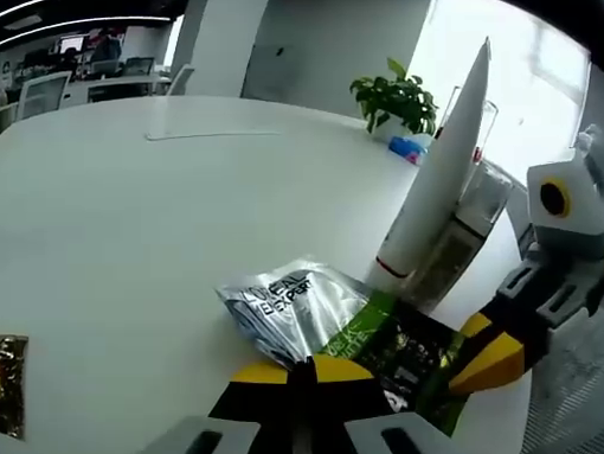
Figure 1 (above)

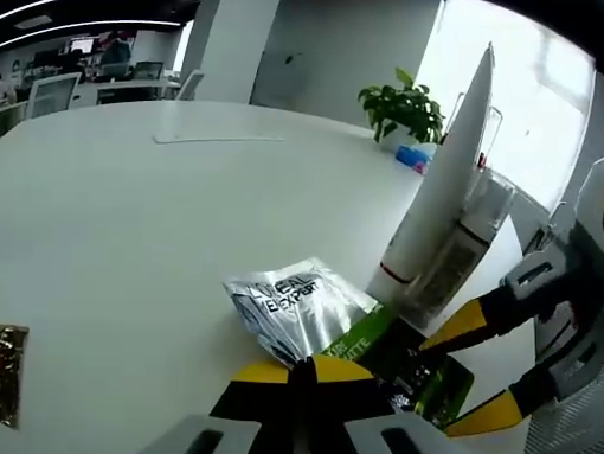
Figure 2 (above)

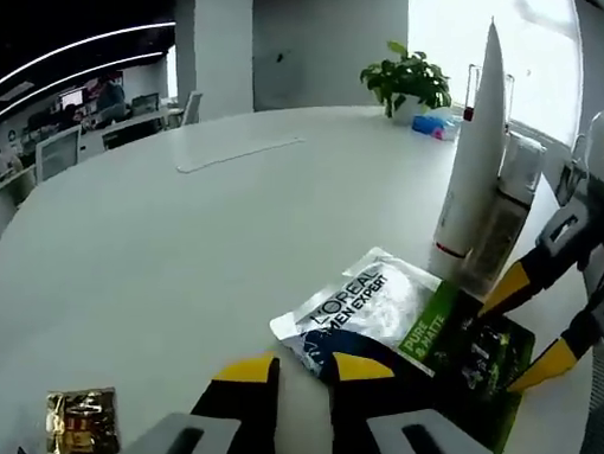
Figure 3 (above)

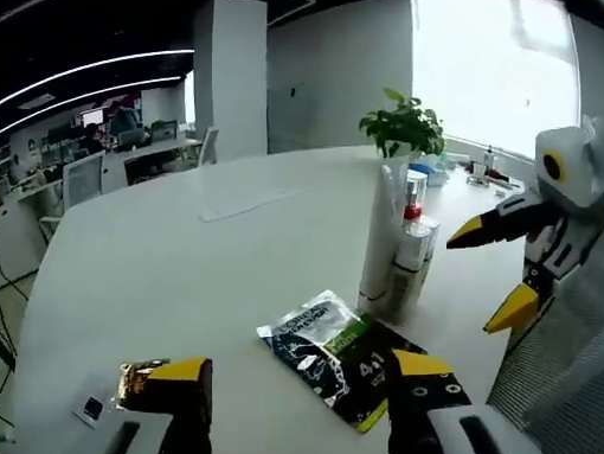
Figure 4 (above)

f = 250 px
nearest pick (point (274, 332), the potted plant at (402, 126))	Point (274, 332).
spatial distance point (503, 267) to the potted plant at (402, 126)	0.749 m.
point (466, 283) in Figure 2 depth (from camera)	0.243 m.
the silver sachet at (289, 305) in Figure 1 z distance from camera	0.143 m.
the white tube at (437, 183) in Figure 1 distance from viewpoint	0.124 m.
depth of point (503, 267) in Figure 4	0.371 m.
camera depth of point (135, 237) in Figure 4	0.468 m.
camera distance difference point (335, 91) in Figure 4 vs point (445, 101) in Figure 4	0.870 m.
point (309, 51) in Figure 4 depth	2.893 m.
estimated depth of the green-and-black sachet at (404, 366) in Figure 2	0.129 m.
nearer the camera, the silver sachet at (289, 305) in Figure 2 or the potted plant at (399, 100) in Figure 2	The silver sachet.
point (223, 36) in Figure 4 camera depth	2.230 m.
